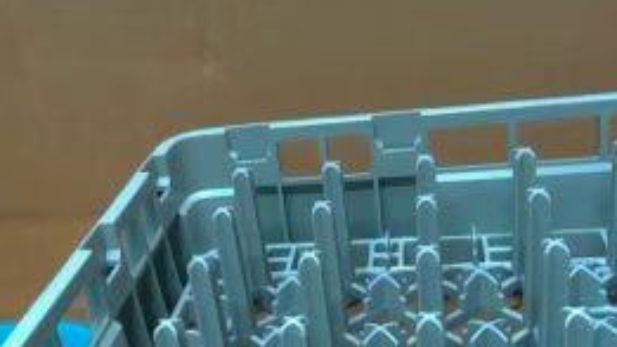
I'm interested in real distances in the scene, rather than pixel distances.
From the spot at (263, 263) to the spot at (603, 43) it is 28.9 cm.
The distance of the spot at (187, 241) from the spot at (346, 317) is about 11.6 cm.
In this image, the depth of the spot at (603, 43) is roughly 56.0 cm.
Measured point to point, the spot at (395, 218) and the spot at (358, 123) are 6.6 cm apart.
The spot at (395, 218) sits 49.5 cm from the camera.
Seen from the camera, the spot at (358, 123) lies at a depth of 48.2 cm.
